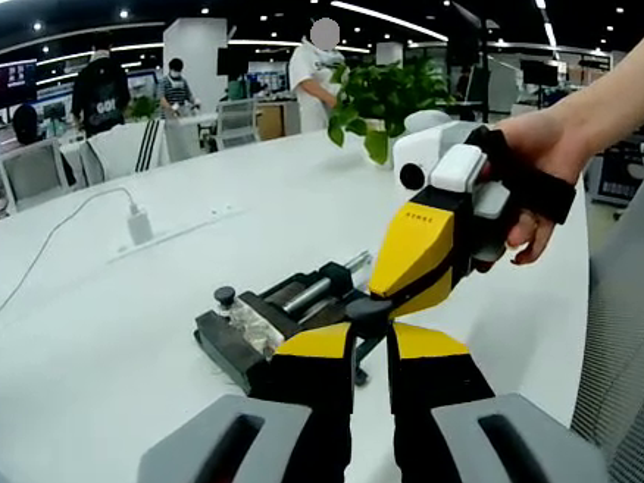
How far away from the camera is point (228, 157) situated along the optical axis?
3.340ft

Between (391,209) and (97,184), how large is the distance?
95.9cm

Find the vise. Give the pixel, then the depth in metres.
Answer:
[274, 316], 0.250 metres

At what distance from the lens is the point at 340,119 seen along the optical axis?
2.478 ft

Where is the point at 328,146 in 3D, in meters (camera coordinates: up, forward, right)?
(0.350, 1.108, 0.021)

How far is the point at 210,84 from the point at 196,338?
17.219 ft

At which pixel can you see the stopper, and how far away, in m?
(368,310), 0.120 m

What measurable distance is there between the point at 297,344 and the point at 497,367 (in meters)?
0.21

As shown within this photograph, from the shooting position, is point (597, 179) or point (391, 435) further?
point (597, 179)

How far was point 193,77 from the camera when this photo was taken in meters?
4.30

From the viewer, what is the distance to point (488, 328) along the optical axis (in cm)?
26.2

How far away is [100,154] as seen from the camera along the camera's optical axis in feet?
2.81

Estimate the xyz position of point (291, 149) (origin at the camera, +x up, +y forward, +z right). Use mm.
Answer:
(332, 1092, -114)

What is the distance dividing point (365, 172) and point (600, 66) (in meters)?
6.06

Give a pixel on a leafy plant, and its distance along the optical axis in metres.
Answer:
(383, 100), 0.697 metres

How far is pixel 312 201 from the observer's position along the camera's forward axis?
1.964 ft

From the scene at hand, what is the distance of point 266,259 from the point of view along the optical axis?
41.7 centimetres

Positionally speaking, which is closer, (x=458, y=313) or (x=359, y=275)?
(x=458, y=313)

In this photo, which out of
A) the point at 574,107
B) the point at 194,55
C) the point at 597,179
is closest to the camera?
the point at 574,107

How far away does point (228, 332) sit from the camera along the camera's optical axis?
23.3cm
